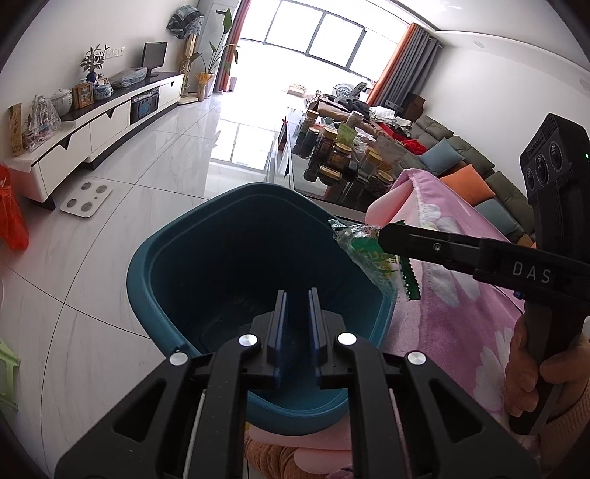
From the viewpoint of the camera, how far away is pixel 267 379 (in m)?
0.062

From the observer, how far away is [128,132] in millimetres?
1249

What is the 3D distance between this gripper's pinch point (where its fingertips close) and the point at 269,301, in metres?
0.183

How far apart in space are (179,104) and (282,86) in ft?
8.754

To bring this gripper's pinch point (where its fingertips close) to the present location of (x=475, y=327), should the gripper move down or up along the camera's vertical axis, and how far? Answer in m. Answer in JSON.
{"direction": "down", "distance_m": 0.034}

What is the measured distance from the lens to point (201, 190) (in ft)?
3.988

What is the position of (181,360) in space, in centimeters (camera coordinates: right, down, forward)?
(-4.0, 4.2, 6.2)

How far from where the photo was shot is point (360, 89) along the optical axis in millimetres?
2737

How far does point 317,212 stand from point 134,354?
0.749 meters

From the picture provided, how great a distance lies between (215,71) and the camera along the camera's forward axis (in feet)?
7.656

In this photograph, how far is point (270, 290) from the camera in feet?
0.975

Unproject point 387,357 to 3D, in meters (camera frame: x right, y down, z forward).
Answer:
(0.034, 0.045, 0.072)

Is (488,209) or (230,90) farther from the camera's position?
(230,90)

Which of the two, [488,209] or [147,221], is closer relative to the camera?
[147,221]

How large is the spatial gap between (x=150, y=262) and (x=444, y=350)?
218mm

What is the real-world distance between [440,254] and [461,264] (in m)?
0.015

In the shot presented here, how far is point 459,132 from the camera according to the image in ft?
6.735

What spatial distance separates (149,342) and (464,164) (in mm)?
2602

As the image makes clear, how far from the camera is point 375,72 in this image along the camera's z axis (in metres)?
3.676

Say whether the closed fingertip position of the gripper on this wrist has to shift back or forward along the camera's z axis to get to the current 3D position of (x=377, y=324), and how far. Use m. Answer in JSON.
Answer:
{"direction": "forward", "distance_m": 0.032}

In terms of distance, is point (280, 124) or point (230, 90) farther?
point (230, 90)

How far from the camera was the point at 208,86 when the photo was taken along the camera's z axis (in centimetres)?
233.5

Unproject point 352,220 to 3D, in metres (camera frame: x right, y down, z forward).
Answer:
(0.198, -0.062, 0.809)

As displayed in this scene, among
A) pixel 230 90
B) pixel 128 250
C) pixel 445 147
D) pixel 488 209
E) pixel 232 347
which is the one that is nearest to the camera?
pixel 232 347

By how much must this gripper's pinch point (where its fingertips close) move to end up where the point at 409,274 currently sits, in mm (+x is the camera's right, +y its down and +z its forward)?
(75, -10, 8)

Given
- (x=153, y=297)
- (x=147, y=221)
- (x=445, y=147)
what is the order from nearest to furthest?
1. (x=153, y=297)
2. (x=147, y=221)
3. (x=445, y=147)

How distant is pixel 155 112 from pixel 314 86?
3525mm
